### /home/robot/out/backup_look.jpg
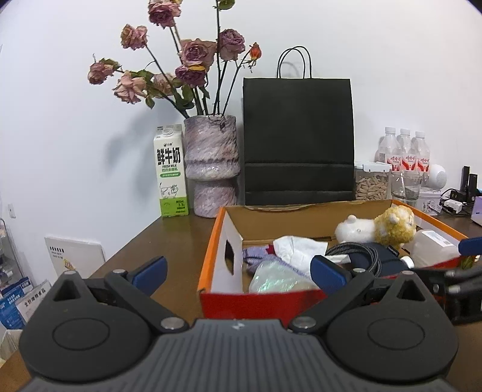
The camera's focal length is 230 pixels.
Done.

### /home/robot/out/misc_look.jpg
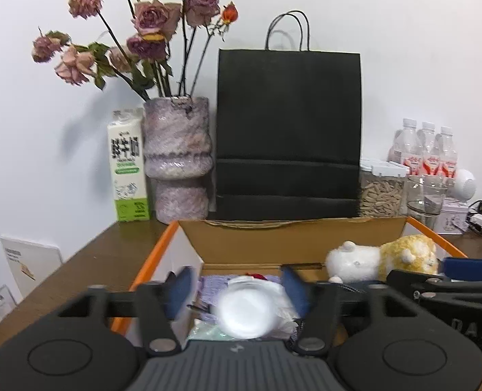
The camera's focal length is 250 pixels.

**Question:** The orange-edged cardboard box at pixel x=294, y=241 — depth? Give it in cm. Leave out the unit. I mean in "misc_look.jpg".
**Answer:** 32.4

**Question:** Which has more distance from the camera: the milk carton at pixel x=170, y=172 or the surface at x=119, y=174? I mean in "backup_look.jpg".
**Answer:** surface at x=119, y=174

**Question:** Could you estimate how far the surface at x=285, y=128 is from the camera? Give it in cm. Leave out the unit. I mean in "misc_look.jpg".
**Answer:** 42.2

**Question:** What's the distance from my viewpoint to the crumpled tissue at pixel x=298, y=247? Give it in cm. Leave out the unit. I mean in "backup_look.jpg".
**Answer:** 26.1

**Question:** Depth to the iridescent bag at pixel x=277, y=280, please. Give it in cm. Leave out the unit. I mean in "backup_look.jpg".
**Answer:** 20.3

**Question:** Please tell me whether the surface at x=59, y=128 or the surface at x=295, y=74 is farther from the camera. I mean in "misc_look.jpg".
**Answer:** surface at x=59, y=128

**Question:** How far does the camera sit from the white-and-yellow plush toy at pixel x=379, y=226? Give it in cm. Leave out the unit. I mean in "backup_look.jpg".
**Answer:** 28.7

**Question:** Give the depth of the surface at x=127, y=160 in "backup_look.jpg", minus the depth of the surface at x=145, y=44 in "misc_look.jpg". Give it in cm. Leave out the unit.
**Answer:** 34.6

